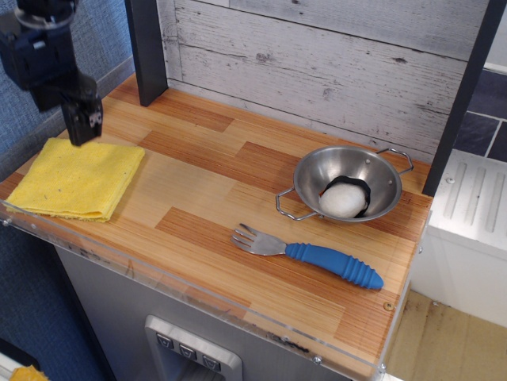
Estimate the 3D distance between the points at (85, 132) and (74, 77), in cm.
5.3
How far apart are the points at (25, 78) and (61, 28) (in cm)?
4.6
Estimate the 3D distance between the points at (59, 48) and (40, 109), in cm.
9.5
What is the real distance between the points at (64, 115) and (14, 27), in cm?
7.5
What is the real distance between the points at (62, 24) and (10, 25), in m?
0.034
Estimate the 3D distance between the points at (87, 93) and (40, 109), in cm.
9.4
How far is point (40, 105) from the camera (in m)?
0.431
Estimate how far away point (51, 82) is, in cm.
36.8
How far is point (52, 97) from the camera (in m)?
0.435
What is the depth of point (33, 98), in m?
0.423
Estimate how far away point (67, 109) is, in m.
0.374
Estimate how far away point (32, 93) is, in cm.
41.6
